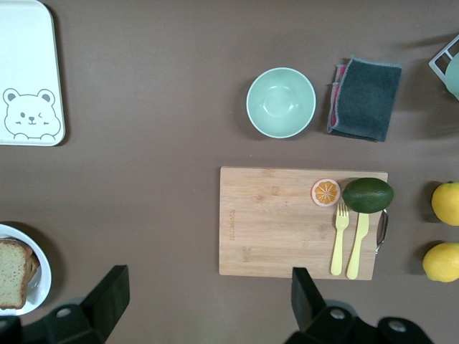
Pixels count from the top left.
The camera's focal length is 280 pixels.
**How far away from the fingertips is the orange slice?**
Looks like 43.1cm.

**How far away along the pointing direction is the green avocado from the gripper fingertips?**
32.4cm.

**In this wrist-cam shot, is the green avocado on the left or the right side of the fingers?**
Right.

